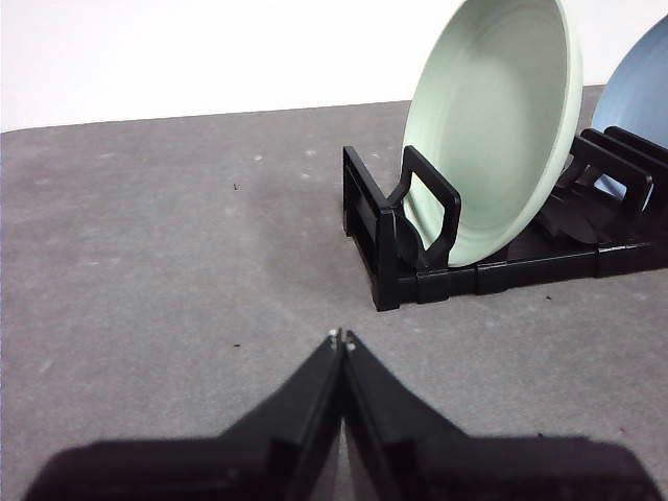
Q1. quick q: the green plate seen at (490, 125) under 7.3 inches from the cam? Reply YES or NO.
A1. NO

Q2. quick q: the point at (323, 371) under 2 inches from the cam? Reply YES or NO.
A2. NO

Q3. quick q: the point at (260, 280) under 6 inches from the cam? Reply YES or NO.
A3. NO

Q4. quick q: the point at (71, 288) under 21 inches from the cam? Reply YES or NO.
A4. YES

Q5. quick q: the point at (306, 306) under 7 inches from the cam? Reply YES or NO.
A5. NO

Q6. quick q: the point at (397, 396) under 6 inches from the cam? Reply YES or NO.
A6. YES

Q7. What's the z-distance of the point at (479, 39) from the camera, in inches? Tell me briefly.
A7. 14.2 inches.

Q8. Depth to the point at (108, 321), please. (in inches) Tell me briefly.
A8. About 12.7 inches from the camera.

